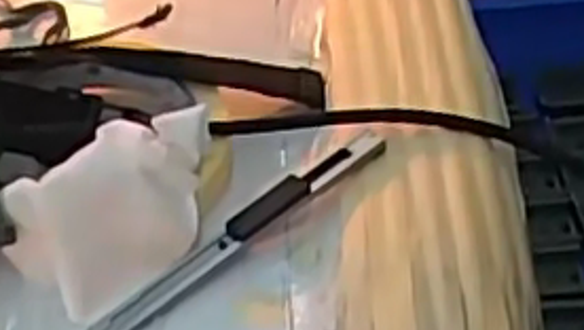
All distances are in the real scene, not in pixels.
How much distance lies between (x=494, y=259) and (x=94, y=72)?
0.552 feet

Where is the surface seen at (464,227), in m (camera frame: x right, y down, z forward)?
(0.061, 0.022, 0.415)

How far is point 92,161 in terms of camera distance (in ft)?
1.31

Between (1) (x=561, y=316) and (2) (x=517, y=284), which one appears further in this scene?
(1) (x=561, y=316)

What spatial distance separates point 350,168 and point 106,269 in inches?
3.78

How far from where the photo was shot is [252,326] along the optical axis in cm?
39.4

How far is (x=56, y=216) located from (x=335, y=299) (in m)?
0.10

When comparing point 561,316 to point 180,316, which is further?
point 561,316

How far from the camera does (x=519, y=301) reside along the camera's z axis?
0.40 meters

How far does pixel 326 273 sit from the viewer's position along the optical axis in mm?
410

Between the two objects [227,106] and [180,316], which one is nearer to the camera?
[180,316]

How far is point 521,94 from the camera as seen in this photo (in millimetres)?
892

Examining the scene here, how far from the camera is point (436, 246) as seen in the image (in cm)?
40.7

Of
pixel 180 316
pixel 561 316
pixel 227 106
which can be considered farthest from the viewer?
pixel 561 316

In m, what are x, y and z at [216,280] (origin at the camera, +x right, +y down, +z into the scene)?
(-0.025, 0.039, 0.405)

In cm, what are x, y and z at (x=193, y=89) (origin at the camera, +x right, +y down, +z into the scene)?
(-3.7, -2.8, 45.1)

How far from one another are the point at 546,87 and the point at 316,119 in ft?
1.60

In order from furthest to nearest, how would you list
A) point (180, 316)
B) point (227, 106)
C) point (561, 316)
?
point (561, 316) > point (227, 106) > point (180, 316)

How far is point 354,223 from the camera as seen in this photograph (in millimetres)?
414

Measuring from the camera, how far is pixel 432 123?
44.7 cm

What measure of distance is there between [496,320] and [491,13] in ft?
1.75

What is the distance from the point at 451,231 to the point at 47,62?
16.5cm

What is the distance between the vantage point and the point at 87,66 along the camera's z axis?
0.46 meters
